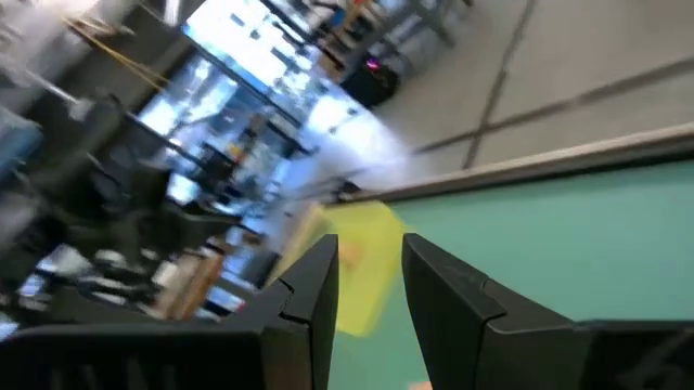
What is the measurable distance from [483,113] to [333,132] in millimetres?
2645

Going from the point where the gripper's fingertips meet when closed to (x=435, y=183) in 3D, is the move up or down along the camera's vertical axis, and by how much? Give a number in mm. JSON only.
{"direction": "up", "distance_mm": 31}

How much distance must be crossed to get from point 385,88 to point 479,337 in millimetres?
3774

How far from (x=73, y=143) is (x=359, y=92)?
3177mm

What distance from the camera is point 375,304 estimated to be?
49.0 cm

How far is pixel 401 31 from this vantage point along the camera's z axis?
3716 millimetres

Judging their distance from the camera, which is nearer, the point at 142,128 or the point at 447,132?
the point at 447,132

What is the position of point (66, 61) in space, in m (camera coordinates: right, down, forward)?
(-3.052, -1.437, 3.834)

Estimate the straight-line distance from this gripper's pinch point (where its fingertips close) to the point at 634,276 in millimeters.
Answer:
263

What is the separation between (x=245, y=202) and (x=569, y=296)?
449.9 cm

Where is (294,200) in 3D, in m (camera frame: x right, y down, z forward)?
(-0.605, 0.104, 4.237)

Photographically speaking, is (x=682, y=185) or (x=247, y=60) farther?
(x=247, y=60)

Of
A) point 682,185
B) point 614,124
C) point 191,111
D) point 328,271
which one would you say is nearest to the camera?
point 328,271

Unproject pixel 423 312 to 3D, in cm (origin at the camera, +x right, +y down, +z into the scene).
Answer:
(1.9, 3.0, 8.7)

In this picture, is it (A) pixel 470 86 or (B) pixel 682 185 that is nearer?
(B) pixel 682 185

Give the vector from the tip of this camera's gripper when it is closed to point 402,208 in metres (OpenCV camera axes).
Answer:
(0.085, 0.008, 0.475)

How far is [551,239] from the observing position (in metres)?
0.336

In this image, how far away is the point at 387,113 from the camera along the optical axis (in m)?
3.623

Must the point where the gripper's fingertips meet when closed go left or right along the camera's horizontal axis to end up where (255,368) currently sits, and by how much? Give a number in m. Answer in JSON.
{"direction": "left", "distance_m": 0.019}

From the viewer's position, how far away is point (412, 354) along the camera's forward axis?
15.34 inches

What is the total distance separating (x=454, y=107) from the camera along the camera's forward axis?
260.3 centimetres

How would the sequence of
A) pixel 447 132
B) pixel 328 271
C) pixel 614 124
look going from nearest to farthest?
pixel 328 271, pixel 614 124, pixel 447 132

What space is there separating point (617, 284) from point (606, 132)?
1.504 meters

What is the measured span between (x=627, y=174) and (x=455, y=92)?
8.520 ft

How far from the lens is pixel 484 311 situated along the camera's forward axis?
0.203 ft

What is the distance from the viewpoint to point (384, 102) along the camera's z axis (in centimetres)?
384.2

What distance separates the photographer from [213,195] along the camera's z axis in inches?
167.28
